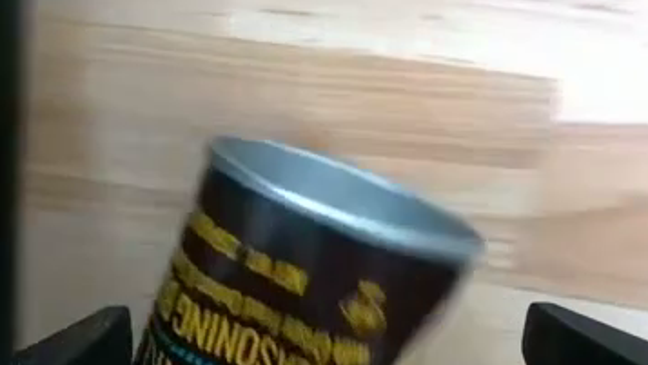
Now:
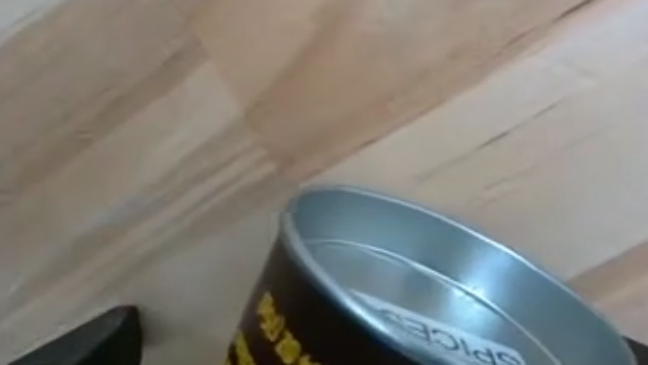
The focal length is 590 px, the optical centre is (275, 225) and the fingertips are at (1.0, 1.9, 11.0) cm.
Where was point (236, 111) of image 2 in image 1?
[523, 212]
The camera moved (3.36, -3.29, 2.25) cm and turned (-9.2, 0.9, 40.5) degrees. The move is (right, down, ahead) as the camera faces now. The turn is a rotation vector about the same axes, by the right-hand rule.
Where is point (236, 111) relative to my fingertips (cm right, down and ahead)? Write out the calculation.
In image 1: (523, 212)
Lens distortion: small
Without the rotation = (523, 212) rotated by (9.2, -0.9, -40.5) degrees = (419, -37)
Disparity in x = 419 - 236 = 183 px
Pixels from centre = 419 - 275 = 144 px
Depth = (focal length * move right - pixels from centre * move ahead) / disparity = (590 * 3.36 - 144 * 2.25) / 183 = (1982.4 - 324) / 183 = 1658.4 / 183 = 9.1 cm
Right of the camera = (x - centre x) * depth / focal length = (236 - 275) * 9.1 / 590 = -0.6 cm
Down from the camera = (y - centre y) * depth / focal length = (111 - 225) * 9.1 / 590 = -1.8 cm
From the fingertips = (right, down, depth) - fingertips = (-0.6, -1.8, 9.1) - (1.0, 1.9, 11.0) = (-1.6, -3.7, -1.9) cm
Between the fingers? no
